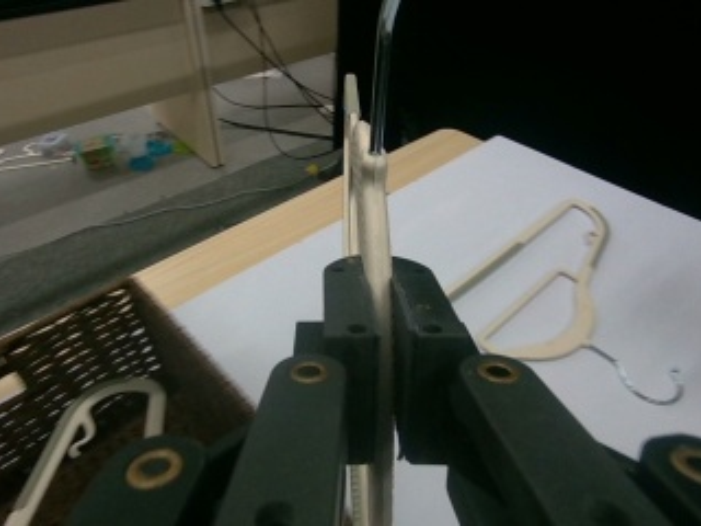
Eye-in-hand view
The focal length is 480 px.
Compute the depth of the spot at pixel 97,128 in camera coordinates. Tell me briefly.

The spot at pixel 97,128 is at a depth of 196.2cm.

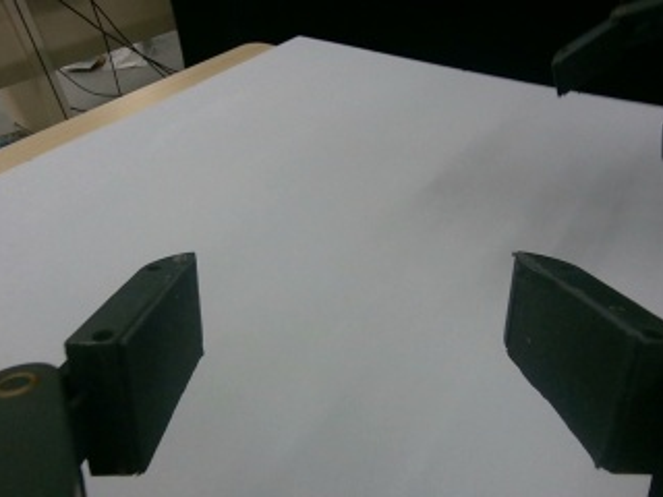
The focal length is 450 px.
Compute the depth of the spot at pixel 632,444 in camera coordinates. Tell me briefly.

The spot at pixel 632,444 is at a depth of 6.9cm.

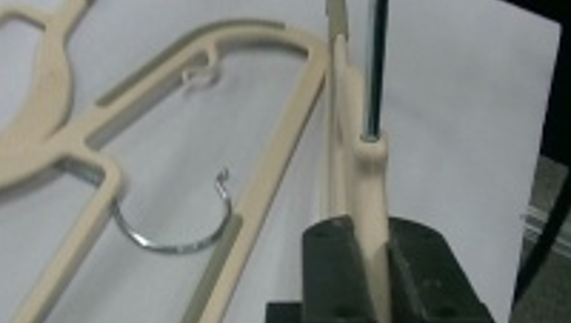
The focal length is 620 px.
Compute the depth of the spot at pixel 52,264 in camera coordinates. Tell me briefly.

The spot at pixel 52,264 is at a depth of 22.5cm.

